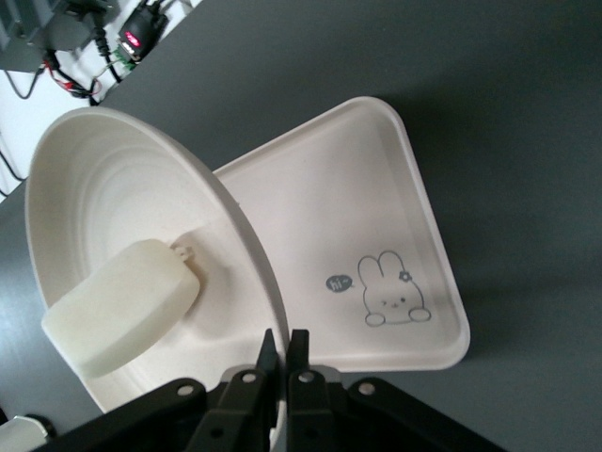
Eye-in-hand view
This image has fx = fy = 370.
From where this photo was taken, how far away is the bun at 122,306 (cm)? 18.1
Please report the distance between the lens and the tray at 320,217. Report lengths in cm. 31.9
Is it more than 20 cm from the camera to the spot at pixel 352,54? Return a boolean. True
